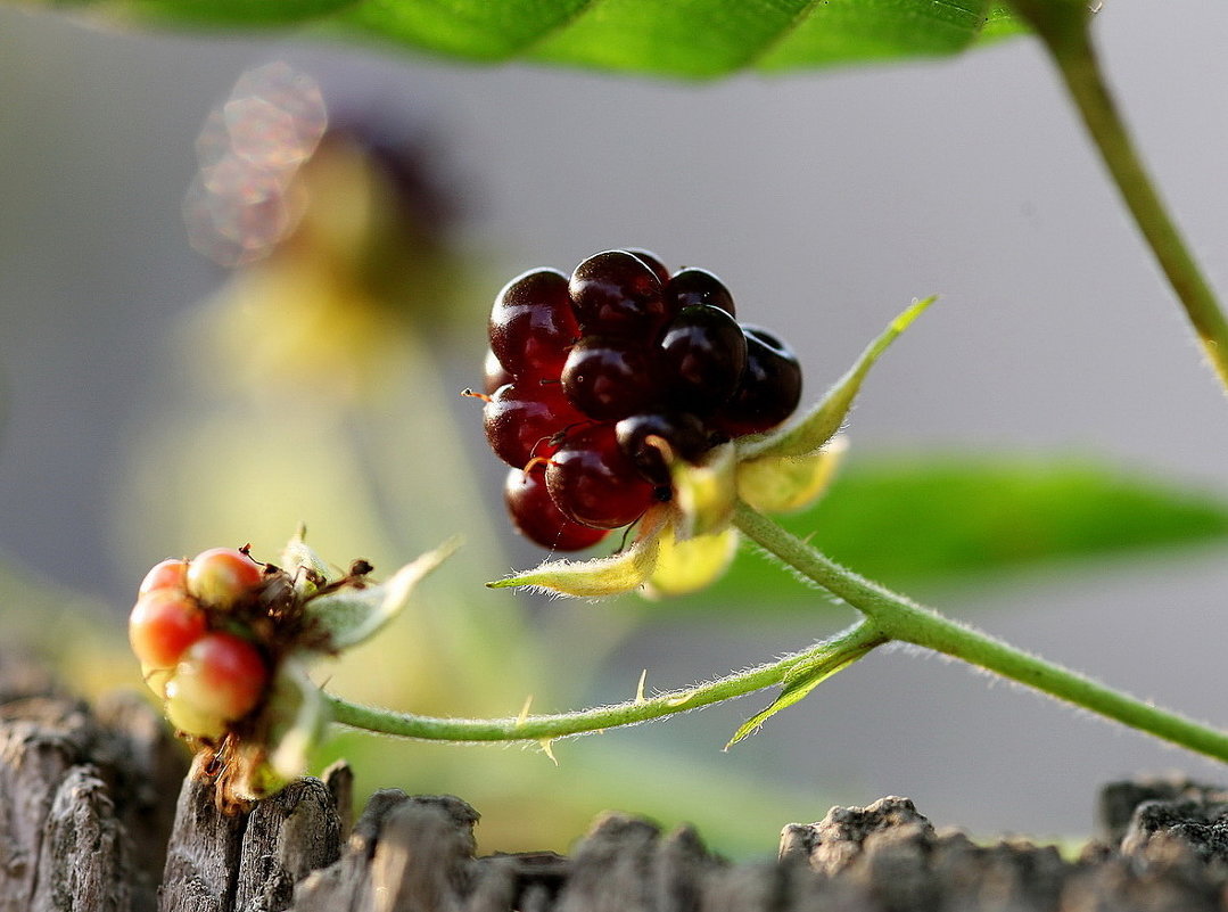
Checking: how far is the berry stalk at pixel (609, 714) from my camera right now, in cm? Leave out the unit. 10.3
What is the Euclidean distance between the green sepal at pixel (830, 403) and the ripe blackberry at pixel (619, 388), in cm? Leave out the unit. 1.1
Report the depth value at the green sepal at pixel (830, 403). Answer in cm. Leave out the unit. 10.7
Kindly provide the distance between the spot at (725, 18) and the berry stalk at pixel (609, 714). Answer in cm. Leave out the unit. 4.3
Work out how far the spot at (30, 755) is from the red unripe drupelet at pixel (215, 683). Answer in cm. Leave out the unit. 1.9
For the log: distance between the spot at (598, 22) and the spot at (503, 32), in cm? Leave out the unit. 0.6
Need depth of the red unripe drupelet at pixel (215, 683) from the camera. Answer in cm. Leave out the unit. 10.2
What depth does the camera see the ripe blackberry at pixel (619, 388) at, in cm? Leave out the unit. 10.6
